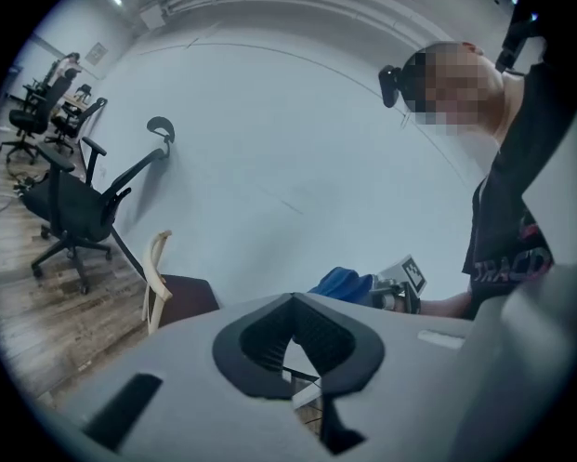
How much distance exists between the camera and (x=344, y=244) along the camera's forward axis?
0.749m

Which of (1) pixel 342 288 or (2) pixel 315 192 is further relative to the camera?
(2) pixel 315 192

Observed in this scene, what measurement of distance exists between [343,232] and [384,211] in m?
0.292

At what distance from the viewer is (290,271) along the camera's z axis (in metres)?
0.765

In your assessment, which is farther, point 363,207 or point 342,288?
point 363,207

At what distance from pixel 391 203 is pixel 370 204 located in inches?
6.08

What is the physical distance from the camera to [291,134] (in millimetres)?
717

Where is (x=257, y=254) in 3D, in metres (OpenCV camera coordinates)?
(-0.170, 0.130, 0.765)

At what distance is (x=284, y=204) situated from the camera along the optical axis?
0.746 meters

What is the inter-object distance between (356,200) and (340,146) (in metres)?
0.332

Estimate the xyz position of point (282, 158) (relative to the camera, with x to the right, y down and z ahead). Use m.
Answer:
(-0.031, -0.406, 0.729)

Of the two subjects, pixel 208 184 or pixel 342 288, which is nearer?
pixel 342 288

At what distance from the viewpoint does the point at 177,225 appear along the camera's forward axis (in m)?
0.765

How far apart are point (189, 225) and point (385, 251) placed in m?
1.208

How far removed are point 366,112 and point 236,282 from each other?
1.370 m

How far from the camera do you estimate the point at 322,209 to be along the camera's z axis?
2.435 feet

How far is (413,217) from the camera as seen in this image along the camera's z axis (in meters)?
0.731

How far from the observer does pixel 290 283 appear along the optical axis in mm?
769

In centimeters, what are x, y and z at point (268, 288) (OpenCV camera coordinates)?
(-11.8, 33.4, 77.5)

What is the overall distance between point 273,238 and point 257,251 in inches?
4.55

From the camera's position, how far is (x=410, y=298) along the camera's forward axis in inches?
6.28
